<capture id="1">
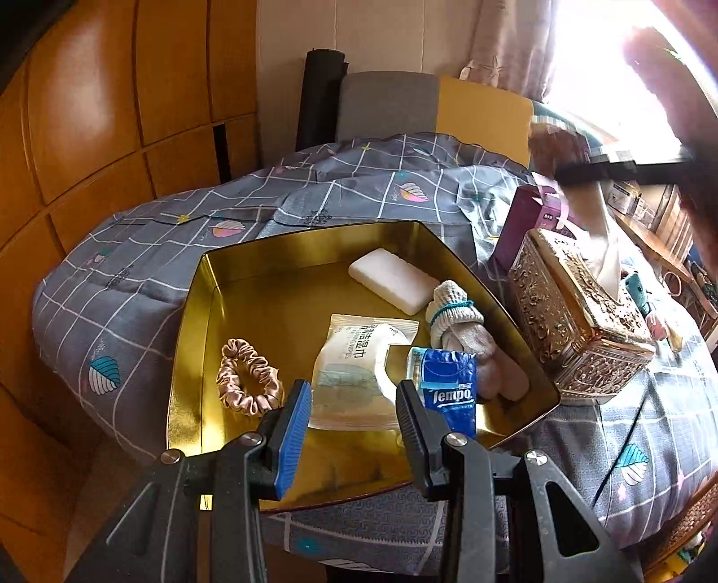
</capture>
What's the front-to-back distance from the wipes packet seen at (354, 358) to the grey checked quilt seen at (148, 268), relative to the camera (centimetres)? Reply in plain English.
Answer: How much farther the grey checked quilt seen at (148, 268) is than the wipes packet seen at (354, 358) from the camera: 17.0 centimeters.
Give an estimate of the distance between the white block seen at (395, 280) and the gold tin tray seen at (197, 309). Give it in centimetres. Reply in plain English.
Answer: The segment joining the white block seen at (395, 280) and the gold tin tray seen at (197, 309) has a length of 21.9 centimeters.
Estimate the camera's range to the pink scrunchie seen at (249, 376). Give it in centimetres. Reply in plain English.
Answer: The pink scrunchie seen at (249, 376) appears at a camera distance of 22.8 centimeters.
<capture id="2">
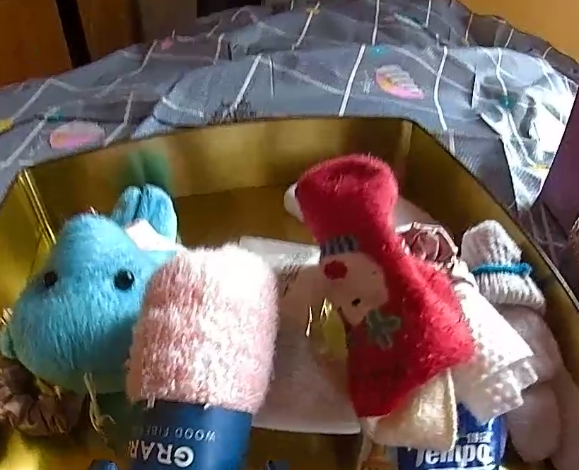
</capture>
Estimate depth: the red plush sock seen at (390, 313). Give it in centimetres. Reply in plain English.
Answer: The distance from the camera to the red plush sock seen at (390, 313) comes out to 12.9 centimeters.
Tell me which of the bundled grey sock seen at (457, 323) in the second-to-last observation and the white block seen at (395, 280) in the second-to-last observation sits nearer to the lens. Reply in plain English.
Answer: Comparing the bundled grey sock seen at (457, 323) in the second-to-last observation with the white block seen at (395, 280) in the second-to-last observation, the nearer to the camera is the bundled grey sock.
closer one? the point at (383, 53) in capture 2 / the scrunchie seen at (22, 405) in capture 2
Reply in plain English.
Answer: Weighing the point at (383, 53) in capture 2 against the scrunchie seen at (22, 405) in capture 2 for camera distance, the nearer is the scrunchie seen at (22, 405) in capture 2.
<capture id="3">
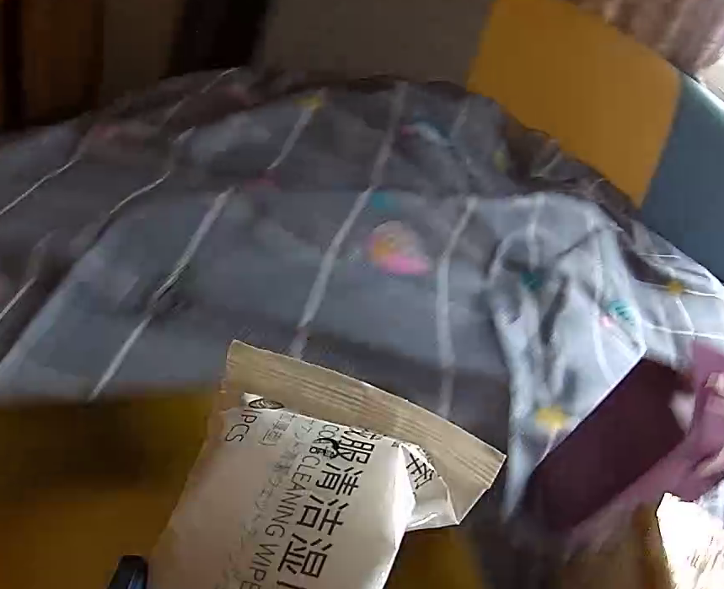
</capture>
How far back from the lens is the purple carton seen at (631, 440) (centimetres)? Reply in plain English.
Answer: The purple carton seen at (631, 440) sits 27.8 centimeters from the camera.
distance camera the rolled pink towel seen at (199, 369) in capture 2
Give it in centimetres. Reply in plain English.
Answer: The camera is separated from the rolled pink towel seen at (199, 369) in capture 2 by 11.6 centimeters.
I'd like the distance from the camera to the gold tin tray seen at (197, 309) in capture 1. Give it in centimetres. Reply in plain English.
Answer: The range from the camera to the gold tin tray seen at (197, 309) in capture 1 is 25.3 centimeters.
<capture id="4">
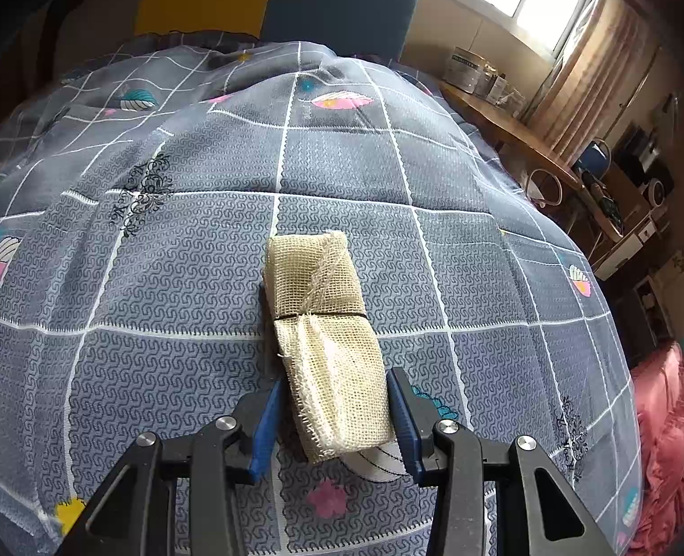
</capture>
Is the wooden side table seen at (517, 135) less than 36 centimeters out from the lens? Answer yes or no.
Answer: No
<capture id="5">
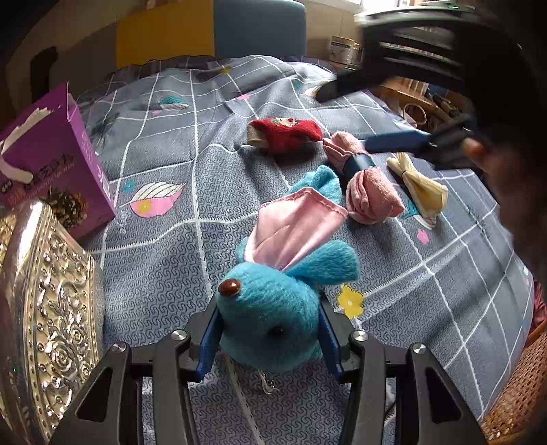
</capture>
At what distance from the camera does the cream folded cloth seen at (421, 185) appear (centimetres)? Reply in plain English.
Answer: The z-distance from the camera to the cream folded cloth seen at (421, 185) is 21.4 centimeters.
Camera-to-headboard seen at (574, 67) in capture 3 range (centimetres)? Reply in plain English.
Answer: The headboard seen at (574, 67) in capture 3 is at a depth of 84.9 centimeters.
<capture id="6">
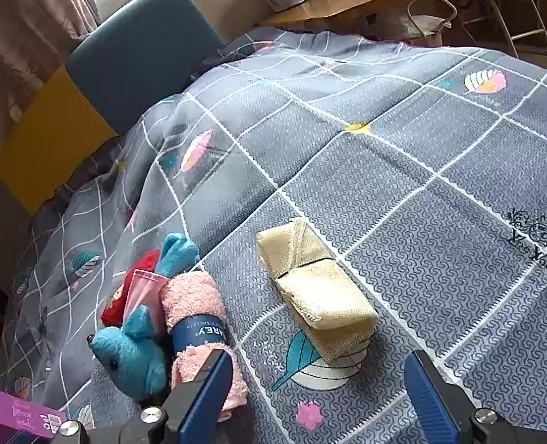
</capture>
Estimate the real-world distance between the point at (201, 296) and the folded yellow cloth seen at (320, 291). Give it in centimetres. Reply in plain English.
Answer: The Euclidean distance from the point at (201, 296) to the folded yellow cloth seen at (320, 291) measures 10.2 centimeters.
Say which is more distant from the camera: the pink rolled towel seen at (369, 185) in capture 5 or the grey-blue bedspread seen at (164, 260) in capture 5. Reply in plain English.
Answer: Of the pink rolled towel seen at (369, 185) in capture 5 and the grey-blue bedspread seen at (164, 260) in capture 5, the camera is farther from the pink rolled towel.
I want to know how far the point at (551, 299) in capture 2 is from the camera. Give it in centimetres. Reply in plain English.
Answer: The camera is separated from the point at (551, 299) in capture 2 by 18.8 centimeters.
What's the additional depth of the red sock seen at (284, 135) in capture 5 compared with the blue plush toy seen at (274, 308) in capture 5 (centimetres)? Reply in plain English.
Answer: Depth-wise, the red sock seen at (284, 135) in capture 5 exceeds the blue plush toy seen at (274, 308) in capture 5 by 13.8 centimeters.
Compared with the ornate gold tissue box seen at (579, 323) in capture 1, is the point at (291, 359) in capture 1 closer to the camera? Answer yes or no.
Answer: No
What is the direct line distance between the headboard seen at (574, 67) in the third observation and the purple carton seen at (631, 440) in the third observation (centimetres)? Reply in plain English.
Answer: As the crow flies, the headboard seen at (574, 67) in the third observation to the purple carton seen at (631, 440) in the third observation is 80.4 centimeters.
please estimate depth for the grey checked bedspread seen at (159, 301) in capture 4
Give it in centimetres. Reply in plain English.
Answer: The grey checked bedspread seen at (159, 301) in capture 4 has a depth from the camera of 12.2 centimeters.
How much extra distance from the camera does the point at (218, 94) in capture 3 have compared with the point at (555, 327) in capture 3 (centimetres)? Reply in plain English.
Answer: The additional distance from the camera to the point at (218, 94) in capture 3, beyond the point at (555, 327) in capture 3, is 24.7 centimeters.
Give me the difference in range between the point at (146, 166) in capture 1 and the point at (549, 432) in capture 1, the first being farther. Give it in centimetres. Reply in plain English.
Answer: The point at (146, 166) in capture 1 is farther from the camera than the point at (549, 432) in capture 1 by 43.3 centimeters.
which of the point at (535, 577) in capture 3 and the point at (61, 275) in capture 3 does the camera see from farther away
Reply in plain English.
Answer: Between the point at (535, 577) in capture 3 and the point at (61, 275) in capture 3, the one lying at greater depth is the point at (61, 275) in capture 3.
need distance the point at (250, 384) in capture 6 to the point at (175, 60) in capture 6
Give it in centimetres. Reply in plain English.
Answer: The vector from the point at (250, 384) in capture 6 to the point at (175, 60) in capture 6 has a length of 82.1 centimeters.
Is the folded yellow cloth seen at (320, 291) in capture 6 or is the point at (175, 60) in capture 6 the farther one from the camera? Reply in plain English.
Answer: Ranking the folded yellow cloth seen at (320, 291) in capture 6 and the point at (175, 60) in capture 6 by depth, the farther comes out as the point at (175, 60) in capture 6.
